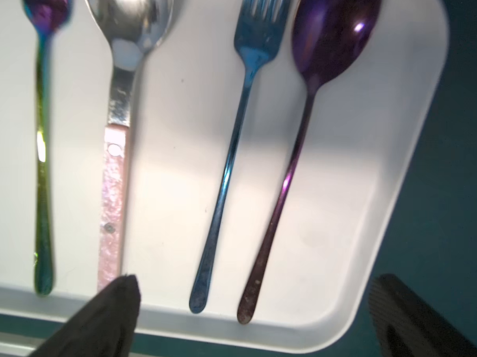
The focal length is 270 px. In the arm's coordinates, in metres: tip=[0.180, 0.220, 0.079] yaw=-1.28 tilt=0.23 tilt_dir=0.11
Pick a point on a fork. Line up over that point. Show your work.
Fork: pixel (263, 11)
Where the gripper would land: (251, 208)
Error right in the image ≈ 0.005 m
Error up in the image ≈ 0.103 m
Image right, in the arm's axes = (cos(yaw), sin(yaw)) = (cos(-1.28), sin(-1.28)) = (0.287, -0.958)
Image up, in the arm's axes = (-sin(yaw), cos(yaw)) = (0.958, 0.287)
Move = error right × image right + error up × image up = 0.005 × (0.287, -0.958) + 0.103 × (0.958, 0.287) = (0.100, 0.025) m
New position = tip + move = (0.180, 0.220) + (0.100, 0.025) = (0.280, 0.245) m
Distance to move = √(0.100² + 0.025²) = 0.103 m
Lined up before the move (within 0.02 m)? 0.103 ≥ 0.02, so no
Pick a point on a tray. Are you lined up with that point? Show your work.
Tray: pixel (371, 108)
Where the gripper would land: (251, 208)
Error right in the image ≈ 0.068 m
Error up in the image ≈ 0.057 m
Image right, in the arm's axes = (cos(yaw), sin(yaw)) = (cos(-1.28), sin(-1.28)) = (0.287, -0.958)
Image up, in the arm's axes = (-sin(yaw), cos(yaw)) = (0.958, 0.287)
Move = error right × image right + error up × image up = 0.068 × (0.287, -0.958) + 0.057 × (0.958, 0.287) = (0.074, -0.049) m
New position = tip + move = (0.180, 0.220) + (0.074, -0.049) = (0.254, 0.171) m
Distance to move = √(0.074² + (-0.049)²) = 0.089 m
Lined up (within 0.02 m)? 0.089 ≥ 0.02, so no
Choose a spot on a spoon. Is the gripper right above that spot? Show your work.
Spoon: pixel (340, 3)
Where the gripper would land: (251, 208)
Error right in the image ≈ 0.040 m
Error up in the image ≈ 0.105 m
Image right, in the arm's axes = (cos(yaw), sin(yaw)) = (cos(-1.28), sin(-1.28)) = (0.287, -0.958)
Image up, in the arm's axes = (-sin(yaw), cos(yaw)) = (0.958, 0.287)
Move = error right × image right + error up × image up = 0.040 × (0.287, -0.958) + 0.105 × (0.958, 0.287) = (0.112, -0.008) m
New position = tip + move = (0.180, 0.220) + (0.112, -0.008) = (0.292, 0.212) m
Distance to move = √(0.112² + (-0.008)²) = 0.112 m
Lined up (within 0.02 m)? 0.112 ≥ 0.02, so no
